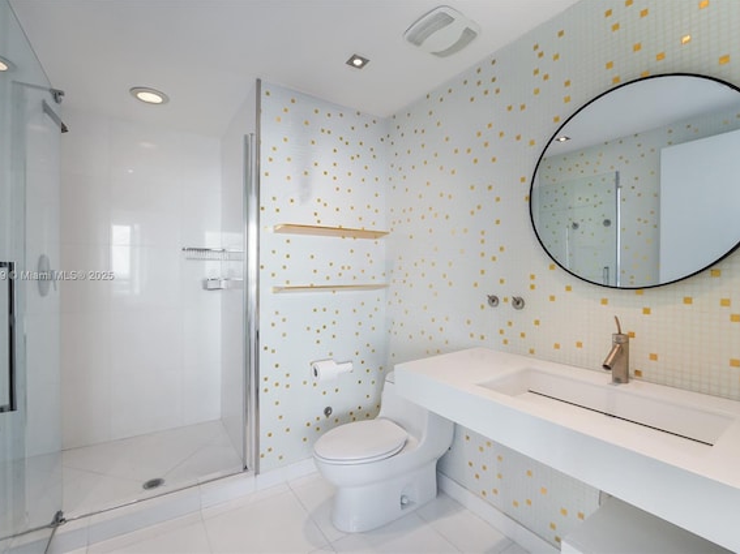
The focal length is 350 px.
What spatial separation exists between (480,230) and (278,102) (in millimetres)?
1417

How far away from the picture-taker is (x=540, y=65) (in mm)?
1595

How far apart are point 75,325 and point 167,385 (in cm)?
77

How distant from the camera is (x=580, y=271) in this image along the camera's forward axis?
4.77 feet

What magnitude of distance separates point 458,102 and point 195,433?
298 centimetres

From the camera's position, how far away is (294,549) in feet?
5.29

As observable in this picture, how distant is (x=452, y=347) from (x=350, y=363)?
2.13ft

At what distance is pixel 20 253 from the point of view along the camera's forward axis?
4.45 ft

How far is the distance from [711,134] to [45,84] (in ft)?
9.52

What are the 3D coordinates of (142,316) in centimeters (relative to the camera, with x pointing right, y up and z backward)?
(-174, -30, -265)

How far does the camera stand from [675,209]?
3.96ft

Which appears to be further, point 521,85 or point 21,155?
point 521,85

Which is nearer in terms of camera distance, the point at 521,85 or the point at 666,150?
the point at 666,150

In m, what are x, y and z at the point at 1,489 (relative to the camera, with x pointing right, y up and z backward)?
(-1.26, -0.73, -1.18)

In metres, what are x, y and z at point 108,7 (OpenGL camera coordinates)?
(-1.11, 1.15, -1.47)

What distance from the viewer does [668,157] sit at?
1224mm

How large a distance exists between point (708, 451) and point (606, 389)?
461 millimetres

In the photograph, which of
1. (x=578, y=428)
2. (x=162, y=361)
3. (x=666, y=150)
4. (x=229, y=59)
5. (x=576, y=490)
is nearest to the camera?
(x=578, y=428)

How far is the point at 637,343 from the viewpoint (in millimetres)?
1312

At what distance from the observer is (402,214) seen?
7.93ft

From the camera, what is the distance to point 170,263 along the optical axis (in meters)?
2.74

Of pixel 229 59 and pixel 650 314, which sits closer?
pixel 650 314

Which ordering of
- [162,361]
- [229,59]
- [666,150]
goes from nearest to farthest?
[666,150] → [229,59] → [162,361]
